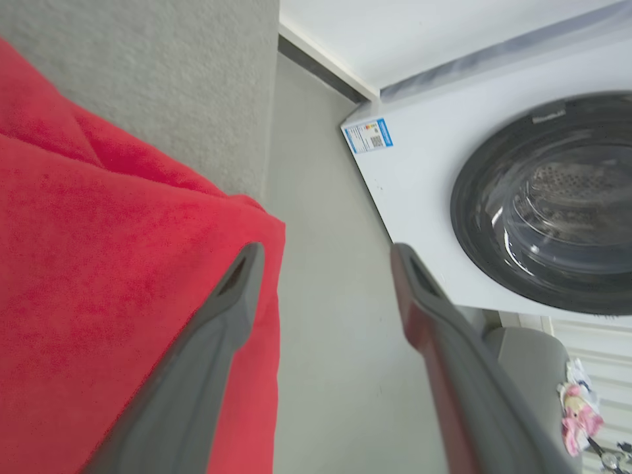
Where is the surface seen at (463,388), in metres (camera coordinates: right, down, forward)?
(0.030, 0.031, 0.064)

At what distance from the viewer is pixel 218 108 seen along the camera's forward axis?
19.0 centimetres

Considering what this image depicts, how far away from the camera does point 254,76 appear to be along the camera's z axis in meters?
0.213

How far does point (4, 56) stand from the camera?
10.7 cm

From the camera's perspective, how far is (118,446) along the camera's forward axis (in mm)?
51

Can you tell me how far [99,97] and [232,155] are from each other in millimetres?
76

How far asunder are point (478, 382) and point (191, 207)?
134 mm

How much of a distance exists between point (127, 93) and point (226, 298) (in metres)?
0.119

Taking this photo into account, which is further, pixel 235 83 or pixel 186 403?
pixel 235 83

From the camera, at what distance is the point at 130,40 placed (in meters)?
0.143

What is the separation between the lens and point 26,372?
107mm

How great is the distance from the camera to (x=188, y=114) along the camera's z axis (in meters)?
0.172

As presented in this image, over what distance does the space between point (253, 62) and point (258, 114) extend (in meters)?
0.033

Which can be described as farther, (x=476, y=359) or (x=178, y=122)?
(x=178, y=122)

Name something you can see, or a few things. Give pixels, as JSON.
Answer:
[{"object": "garment", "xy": [33, 264]}, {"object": "white washing machine", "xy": [593, 198]}]

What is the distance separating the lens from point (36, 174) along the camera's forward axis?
0.108 m

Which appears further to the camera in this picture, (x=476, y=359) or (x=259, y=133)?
(x=259, y=133)

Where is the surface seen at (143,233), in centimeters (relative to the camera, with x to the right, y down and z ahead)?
(-7.3, -0.2, 13.7)
